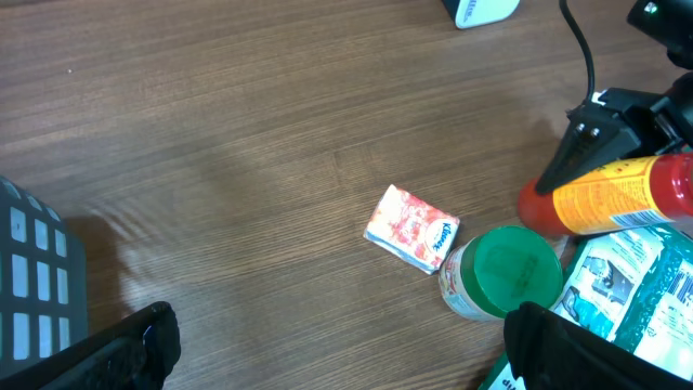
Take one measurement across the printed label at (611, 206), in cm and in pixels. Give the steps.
Physical size ≈ 5.1 cm
Edges: (605, 166), (615, 229)
Size in the image = √((615 − 605)² + (229 − 166)²) = 64 px
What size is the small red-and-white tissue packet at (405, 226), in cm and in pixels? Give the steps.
Physical size ≈ 7.4 cm
Edges: (374, 210), (448, 249)
Size in the image = √((448 − 374)² + (249 − 210)²) = 84 px
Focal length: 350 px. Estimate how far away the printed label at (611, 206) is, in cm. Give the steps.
Distance from the camera = focal length × physical size / size in the image = 350 × 5.1 / 64 = 27.9 cm
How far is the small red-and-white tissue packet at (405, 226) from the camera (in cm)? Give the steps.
Distance from the camera = focal length × physical size / size in the image = 350 × 7.4 / 84 = 30.8 cm
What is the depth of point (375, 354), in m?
0.301
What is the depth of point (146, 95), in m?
0.377
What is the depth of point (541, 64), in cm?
42.9
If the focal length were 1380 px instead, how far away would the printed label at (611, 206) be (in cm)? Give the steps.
Distance from the camera = focal length × physical size / size in the image = 1380 × 5.1 / 64 = 110.0 cm
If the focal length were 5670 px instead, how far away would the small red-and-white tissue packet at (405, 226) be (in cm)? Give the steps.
Distance from the camera = focal length × physical size / size in the image = 5670 × 7.4 / 84 = 499.5 cm
